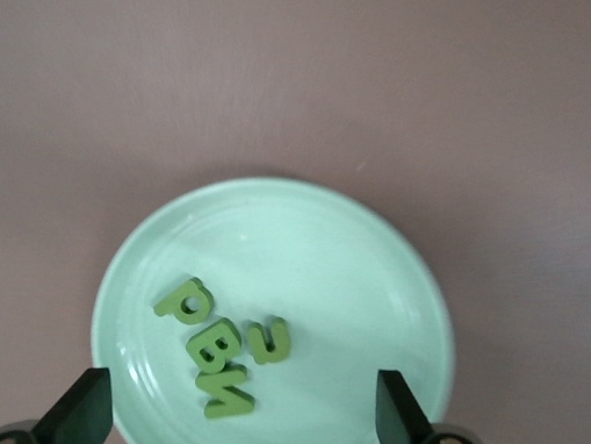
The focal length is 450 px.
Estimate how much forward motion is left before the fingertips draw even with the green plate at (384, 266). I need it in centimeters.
8.3 cm.
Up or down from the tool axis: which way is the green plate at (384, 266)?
Up.
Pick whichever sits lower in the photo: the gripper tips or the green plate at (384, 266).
The gripper tips.
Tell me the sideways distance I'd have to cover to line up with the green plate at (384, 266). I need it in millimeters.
Right 71 mm.
